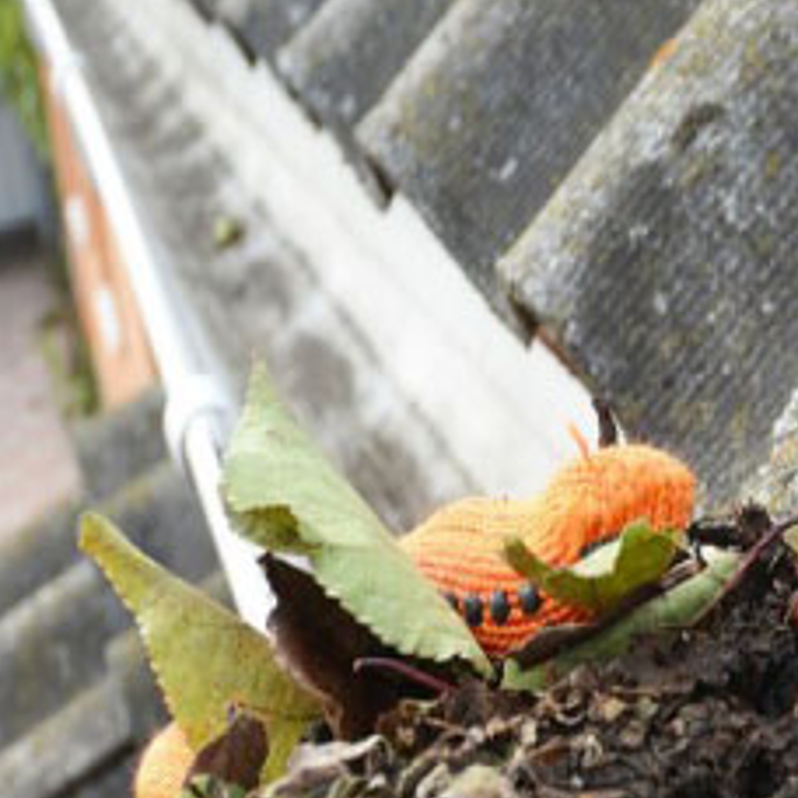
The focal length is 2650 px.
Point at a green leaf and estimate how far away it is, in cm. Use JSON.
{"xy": [334, 533], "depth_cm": 37.1}
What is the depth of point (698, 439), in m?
0.501
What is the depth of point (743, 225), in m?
0.505
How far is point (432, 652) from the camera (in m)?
0.364
